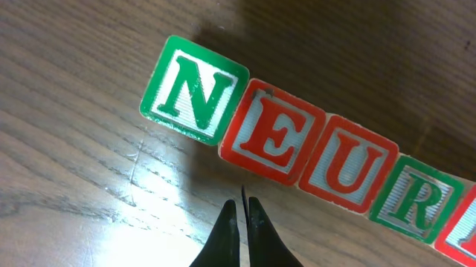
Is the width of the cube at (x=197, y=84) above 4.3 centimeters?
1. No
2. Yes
1.
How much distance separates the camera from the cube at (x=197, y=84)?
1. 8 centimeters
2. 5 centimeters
1.
